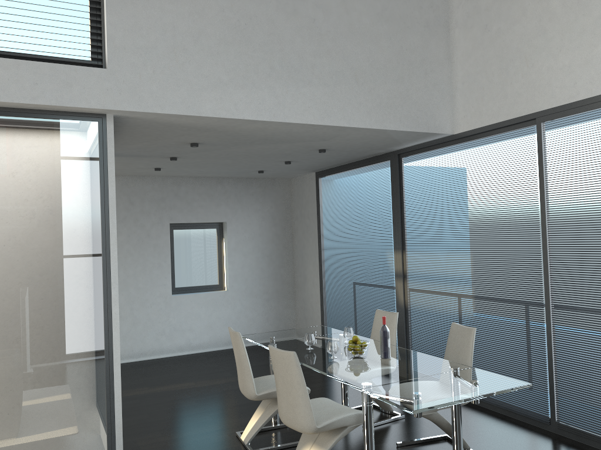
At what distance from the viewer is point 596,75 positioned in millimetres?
3944

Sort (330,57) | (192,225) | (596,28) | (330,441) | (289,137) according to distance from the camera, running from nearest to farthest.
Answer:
(330,441) → (596,28) → (330,57) → (289,137) → (192,225)

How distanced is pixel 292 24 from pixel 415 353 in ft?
9.74

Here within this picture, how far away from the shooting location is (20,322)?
364cm

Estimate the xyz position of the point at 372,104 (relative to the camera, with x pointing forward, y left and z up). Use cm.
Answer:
(487, -68, 113)

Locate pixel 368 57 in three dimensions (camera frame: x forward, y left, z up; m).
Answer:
(4.87, -0.63, 1.57)

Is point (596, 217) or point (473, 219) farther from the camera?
point (473, 219)

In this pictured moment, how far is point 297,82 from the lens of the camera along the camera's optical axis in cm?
452

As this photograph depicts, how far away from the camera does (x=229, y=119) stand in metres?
4.27

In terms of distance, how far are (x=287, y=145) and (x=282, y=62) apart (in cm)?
122

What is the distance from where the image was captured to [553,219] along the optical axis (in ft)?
14.1

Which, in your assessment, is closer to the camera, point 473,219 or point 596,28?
point 596,28

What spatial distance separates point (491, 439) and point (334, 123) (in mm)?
2979

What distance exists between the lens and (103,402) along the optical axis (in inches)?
152

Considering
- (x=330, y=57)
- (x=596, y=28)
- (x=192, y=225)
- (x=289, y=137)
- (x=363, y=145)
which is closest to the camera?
(x=596, y=28)

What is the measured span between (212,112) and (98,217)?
47.2 inches

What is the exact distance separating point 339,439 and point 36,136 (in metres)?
3.03

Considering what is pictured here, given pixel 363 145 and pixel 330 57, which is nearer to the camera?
pixel 330 57

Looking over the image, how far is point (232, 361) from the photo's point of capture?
733cm

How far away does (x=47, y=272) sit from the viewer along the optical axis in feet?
12.2

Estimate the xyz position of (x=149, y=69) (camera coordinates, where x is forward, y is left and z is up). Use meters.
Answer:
(3.96, 1.15, 1.19)

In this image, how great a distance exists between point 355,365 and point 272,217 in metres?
4.95

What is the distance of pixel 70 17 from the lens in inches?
153
